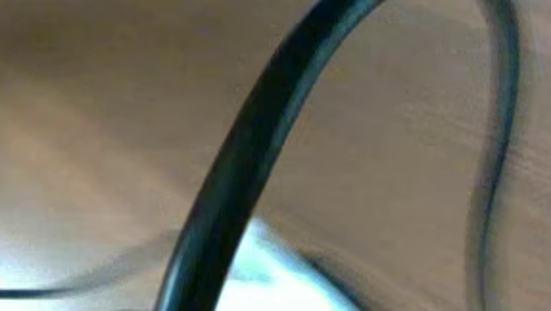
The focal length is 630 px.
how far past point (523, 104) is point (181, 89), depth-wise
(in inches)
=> 3.5in
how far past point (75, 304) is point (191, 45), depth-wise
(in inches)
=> 4.5in
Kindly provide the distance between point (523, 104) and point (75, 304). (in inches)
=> 17.0in
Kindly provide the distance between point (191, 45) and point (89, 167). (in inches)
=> 6.9in
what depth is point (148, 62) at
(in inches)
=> 26.9in
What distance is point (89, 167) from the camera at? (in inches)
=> 25.1in
